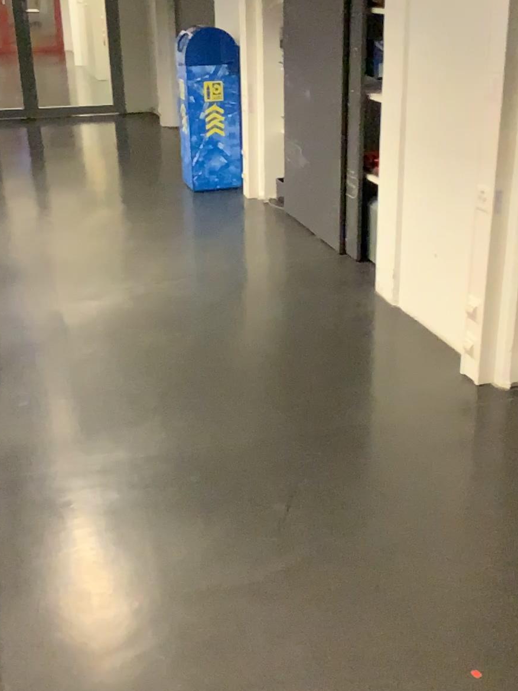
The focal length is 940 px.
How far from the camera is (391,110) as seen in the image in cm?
406

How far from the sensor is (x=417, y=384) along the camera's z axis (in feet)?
11.6

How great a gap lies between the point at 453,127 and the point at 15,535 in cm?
223

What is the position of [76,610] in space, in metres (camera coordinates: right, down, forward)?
(-0.45, 0.65, 2.33)

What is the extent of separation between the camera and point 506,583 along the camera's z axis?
239 cm

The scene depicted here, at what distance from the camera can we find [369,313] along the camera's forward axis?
14.0 feet

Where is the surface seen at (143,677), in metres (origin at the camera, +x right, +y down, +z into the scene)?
(-0.26, 0.74, 2.11)

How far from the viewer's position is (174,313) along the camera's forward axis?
426 centimetres

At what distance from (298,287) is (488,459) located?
5.98 ft

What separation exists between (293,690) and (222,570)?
0.48 m

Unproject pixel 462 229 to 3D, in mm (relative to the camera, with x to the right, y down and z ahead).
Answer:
(796, -453, 3681)

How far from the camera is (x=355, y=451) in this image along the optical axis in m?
3.07

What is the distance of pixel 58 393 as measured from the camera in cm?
350

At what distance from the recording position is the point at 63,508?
109 inches

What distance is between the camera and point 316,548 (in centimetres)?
257

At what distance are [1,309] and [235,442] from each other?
5.59 ft
